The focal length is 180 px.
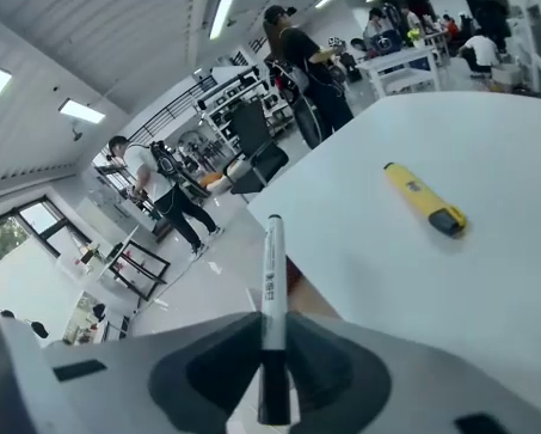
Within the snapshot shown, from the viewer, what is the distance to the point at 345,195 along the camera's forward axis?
287mm

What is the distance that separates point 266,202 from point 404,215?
28.8 cm

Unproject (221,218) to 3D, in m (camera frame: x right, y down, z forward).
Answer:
(-0.725, 0.017, 2.631)

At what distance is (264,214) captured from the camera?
39.4 cm

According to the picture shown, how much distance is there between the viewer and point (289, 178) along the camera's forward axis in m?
0.440

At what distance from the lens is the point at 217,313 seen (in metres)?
1.290

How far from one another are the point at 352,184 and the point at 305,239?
0.423 feet

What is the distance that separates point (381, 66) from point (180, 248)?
3.340 metres

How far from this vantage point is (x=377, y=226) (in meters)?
0.212

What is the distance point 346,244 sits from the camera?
224 mm

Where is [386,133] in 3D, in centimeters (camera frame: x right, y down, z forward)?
(25.8, -19.0, 34.4)

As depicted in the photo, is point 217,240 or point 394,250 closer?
point 394,250

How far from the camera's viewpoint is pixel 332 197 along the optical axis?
30.2 cm

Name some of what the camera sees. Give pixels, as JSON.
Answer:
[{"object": "pen", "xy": [271, 297]}]

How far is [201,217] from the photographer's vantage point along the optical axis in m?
2.205

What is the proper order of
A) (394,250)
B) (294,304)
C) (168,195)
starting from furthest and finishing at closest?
(168,195) > (294,304) > (394,250)

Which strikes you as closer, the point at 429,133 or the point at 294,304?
the point at 429,133

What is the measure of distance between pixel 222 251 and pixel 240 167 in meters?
1.968
